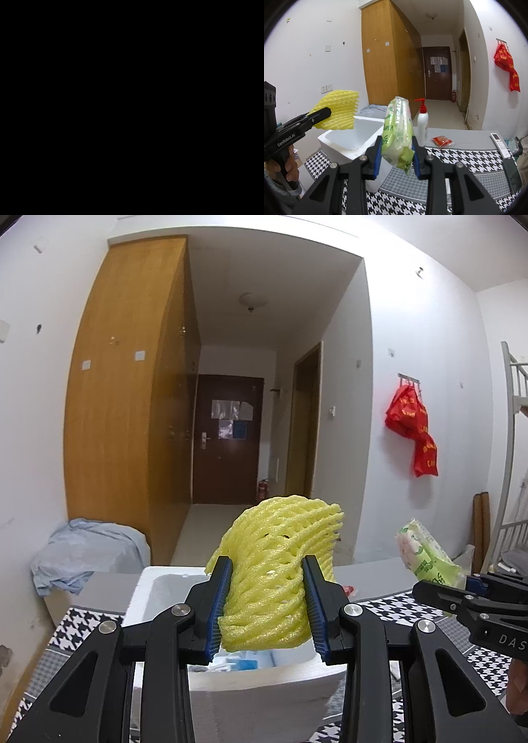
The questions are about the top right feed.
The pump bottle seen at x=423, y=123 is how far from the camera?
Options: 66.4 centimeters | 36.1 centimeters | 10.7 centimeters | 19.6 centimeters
36.1 centimeters
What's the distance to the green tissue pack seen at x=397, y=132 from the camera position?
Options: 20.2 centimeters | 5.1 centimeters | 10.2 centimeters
10.2 centimeters
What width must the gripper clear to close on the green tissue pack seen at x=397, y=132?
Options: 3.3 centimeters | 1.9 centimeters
3.3 centimeters
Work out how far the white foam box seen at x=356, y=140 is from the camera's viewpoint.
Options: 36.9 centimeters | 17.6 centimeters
36.9 centimeters
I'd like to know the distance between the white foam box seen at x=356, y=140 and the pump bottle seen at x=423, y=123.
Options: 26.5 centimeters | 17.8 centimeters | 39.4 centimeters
26.5 centimeters
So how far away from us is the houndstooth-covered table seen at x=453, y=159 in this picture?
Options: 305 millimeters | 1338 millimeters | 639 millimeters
305 millimeters
